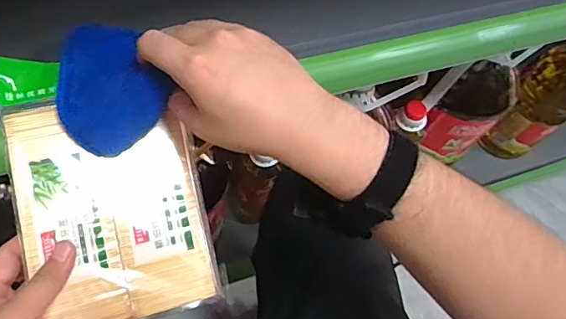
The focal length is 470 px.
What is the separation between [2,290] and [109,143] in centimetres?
12.5

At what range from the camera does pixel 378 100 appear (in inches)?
24.94

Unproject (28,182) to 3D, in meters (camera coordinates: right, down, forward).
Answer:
(-0.186, 0.017, 0.324)

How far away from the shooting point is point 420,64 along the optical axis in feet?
2.02

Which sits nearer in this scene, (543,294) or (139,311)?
(543,294)

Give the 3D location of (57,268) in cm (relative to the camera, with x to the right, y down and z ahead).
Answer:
(-15.5, 7.4, 31.4)

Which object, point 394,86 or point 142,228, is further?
point 394,86

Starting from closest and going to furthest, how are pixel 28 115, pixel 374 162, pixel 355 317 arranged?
pixel 374 162 < pixel 28 115 < pixel 355 317

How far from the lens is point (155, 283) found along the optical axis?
1.160 feet

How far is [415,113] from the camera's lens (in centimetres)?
70.9

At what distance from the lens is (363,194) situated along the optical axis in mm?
302

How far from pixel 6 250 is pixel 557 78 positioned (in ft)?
2.71

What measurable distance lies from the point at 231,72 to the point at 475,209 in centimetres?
17.0

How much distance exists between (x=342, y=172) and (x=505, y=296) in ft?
0.38

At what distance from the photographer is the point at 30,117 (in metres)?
0.33

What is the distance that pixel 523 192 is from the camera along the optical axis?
1.10m

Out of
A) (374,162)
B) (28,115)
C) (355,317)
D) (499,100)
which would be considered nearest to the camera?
(374,162)

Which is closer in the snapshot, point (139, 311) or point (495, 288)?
point (495, 288)

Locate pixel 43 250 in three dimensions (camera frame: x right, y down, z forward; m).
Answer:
(-0.172, 0.065, 0.325)

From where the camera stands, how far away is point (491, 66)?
69.1 centimetres

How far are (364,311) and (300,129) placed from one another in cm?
27.8

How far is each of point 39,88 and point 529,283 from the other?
36.4cm

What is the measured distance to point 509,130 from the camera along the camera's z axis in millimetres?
914
